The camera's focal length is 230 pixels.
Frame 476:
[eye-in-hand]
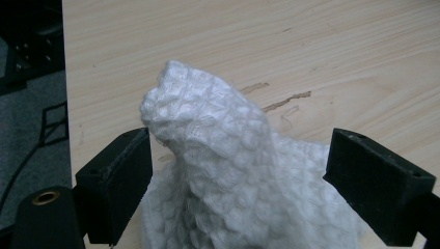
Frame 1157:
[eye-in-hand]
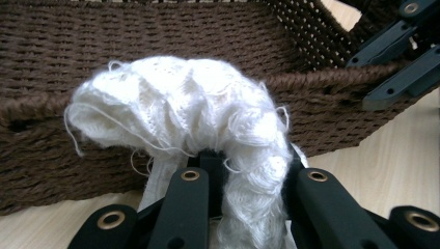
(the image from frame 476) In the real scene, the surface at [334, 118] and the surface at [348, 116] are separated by 0.012m, point to point.
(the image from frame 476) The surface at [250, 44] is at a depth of 0.229m.
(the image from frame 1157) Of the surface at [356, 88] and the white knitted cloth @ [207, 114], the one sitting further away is the surface at [356, 88].
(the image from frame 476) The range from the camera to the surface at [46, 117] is 0.998m.
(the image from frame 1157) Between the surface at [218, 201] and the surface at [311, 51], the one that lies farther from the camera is the surface at [311, 51].
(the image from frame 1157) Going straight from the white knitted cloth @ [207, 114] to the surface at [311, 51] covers 0.244m.
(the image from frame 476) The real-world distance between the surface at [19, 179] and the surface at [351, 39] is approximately 1.169m.
